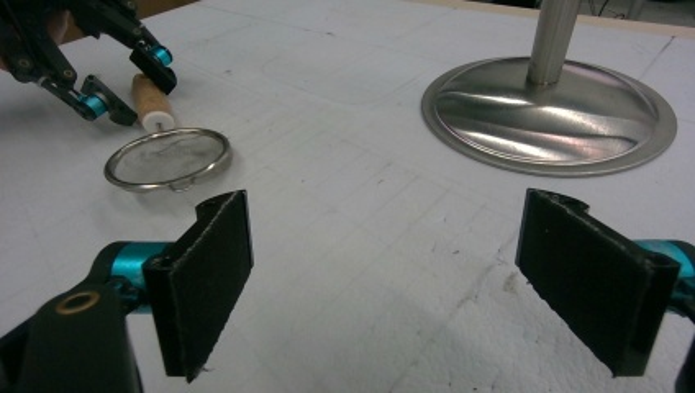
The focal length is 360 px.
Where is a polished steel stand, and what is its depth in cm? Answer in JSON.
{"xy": [546, 117], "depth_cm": 20.5}
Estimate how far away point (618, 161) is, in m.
0.179
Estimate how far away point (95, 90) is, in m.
0.255
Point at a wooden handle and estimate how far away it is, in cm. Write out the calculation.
Position in the image: (153, 107)
Edge pixels: (137, 106), (167, 98)
Apparent span = √((167 − 137)² + (106 − 98)²) = 31 px
Actual span ≈ 2.2 cm
Distance from the camera = focal length × actual span ÷ apparent span = 360 × 2.2 ÷ 31 = 25.5 cm
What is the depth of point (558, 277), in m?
0.084
